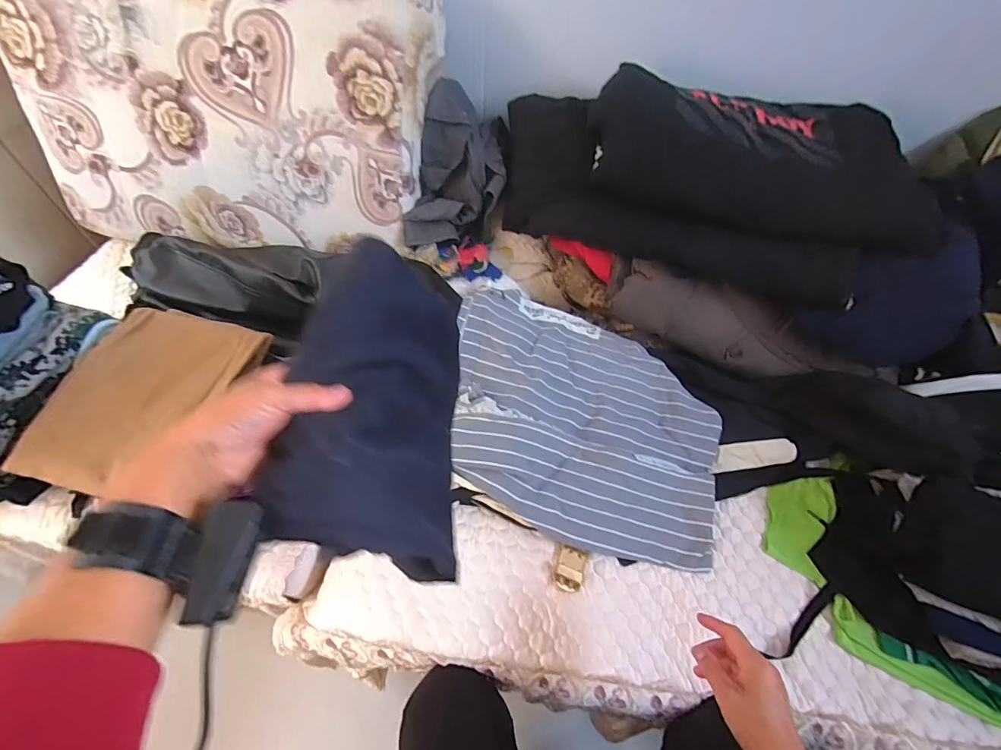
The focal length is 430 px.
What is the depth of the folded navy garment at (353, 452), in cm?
40.8
